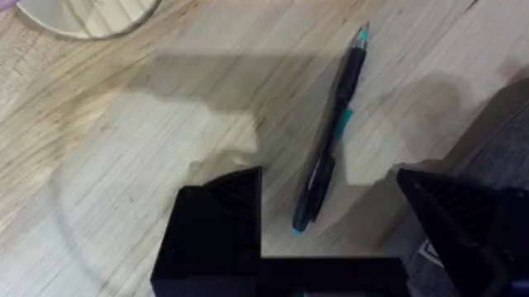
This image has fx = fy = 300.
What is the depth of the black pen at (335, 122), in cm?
20.3
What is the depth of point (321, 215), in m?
0.214
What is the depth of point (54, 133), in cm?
19.7
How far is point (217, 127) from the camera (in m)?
0.203
